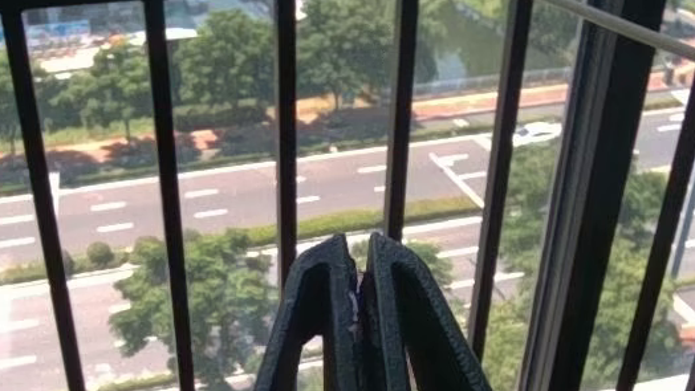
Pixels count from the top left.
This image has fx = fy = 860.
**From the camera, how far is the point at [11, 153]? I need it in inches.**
32.6

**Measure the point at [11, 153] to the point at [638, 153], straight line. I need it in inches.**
28.8

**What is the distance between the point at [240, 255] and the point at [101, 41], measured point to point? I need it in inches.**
11.4

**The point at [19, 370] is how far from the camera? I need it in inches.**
37.2

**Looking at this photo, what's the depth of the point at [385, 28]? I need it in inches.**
35.5

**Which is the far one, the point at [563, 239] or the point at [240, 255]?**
point at [563, 239]

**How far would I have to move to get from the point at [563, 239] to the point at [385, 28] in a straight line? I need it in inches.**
15.5

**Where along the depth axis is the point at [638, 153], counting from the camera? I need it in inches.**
43.1

